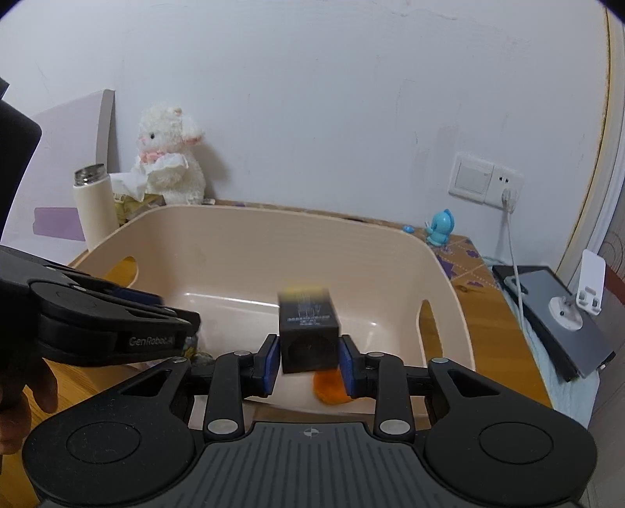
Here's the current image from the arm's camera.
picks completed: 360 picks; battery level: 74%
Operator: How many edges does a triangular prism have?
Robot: Nine edges
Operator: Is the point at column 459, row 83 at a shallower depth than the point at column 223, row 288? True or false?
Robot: false
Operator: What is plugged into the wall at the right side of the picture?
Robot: A white cable is plugged into the wall socket.
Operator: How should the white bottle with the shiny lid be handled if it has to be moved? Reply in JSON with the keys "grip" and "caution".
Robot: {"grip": "hold it around the middle of its body", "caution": "keep it upright in case there is liquid inside"}
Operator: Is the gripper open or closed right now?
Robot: Closed around a dark box
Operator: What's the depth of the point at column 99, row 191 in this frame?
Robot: 32.0 cm
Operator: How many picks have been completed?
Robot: 360 picks
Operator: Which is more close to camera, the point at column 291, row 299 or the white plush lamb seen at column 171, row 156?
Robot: the point at column 291, row 299
